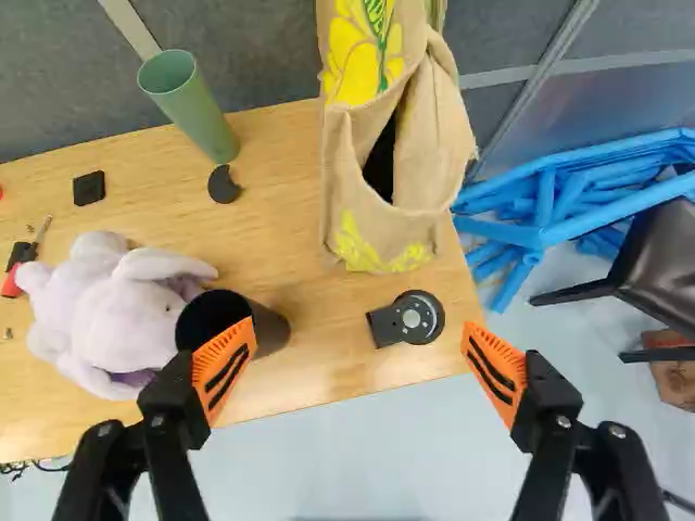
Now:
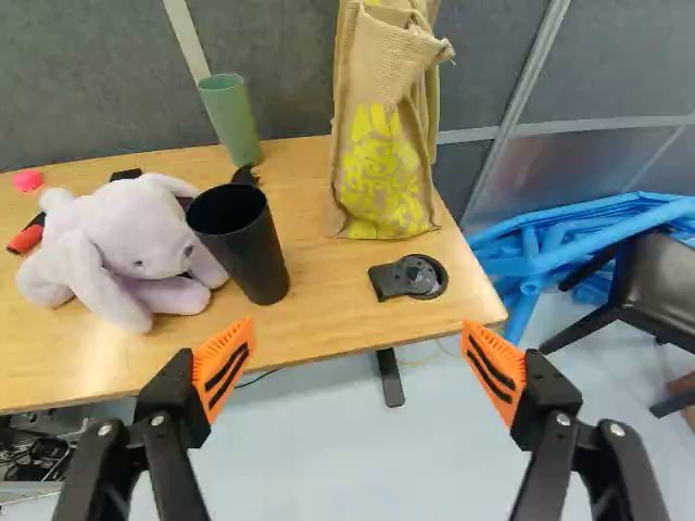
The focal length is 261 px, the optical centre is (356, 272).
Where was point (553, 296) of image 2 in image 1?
[557, 247]
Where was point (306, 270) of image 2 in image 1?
[303, 312]
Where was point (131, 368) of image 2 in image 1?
hidden
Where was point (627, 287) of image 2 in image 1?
[631, 265]
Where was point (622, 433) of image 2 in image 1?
on the gripper
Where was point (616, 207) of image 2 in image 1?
[650, 147]
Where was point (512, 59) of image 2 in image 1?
out of view
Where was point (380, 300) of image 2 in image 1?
[377, 347]
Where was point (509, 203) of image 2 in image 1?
[532, 146]
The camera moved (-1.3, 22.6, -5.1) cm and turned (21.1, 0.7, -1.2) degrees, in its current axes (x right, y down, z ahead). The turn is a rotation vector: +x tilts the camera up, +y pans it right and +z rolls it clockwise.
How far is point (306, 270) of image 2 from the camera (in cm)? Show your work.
In image 1: (303, 312)
Lens distortion: small
Corrected for the turn = (303, 312) rotated by (-21.1, -0.7, 1.2) degrees = (290, 420)
Disparity in y = 420 − 270 = 150 px
Pixels from centre = 420 − 272 = 148 px
Depth = (focal length × move down − pixels from centre × move ahead) ÷ disparity = (261 × 22.6 − 148 × (-5.1)) ÷ 150 = (5898.6 − (-754.8)) ÷ 150 = 6653.4 ÷ 150 = 44.4 cm
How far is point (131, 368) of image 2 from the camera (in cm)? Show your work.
In image 1: hidden, so can't triangulate
Estimated depth ≈ 34.4 cm
